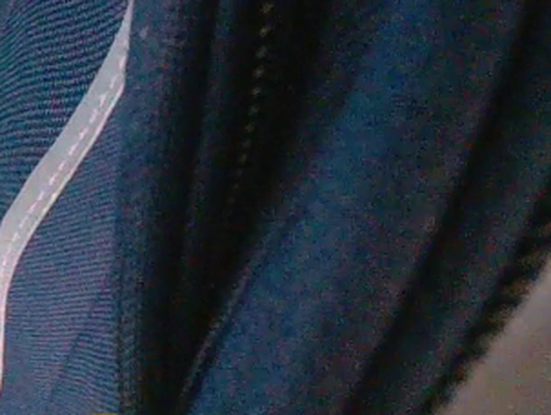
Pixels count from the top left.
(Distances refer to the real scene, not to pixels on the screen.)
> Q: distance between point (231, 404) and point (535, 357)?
183 mm
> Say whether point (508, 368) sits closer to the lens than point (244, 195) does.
No
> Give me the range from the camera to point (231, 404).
59 mm
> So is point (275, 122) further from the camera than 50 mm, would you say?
Yes
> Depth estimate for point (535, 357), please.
222 mm
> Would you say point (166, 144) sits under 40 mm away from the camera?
No
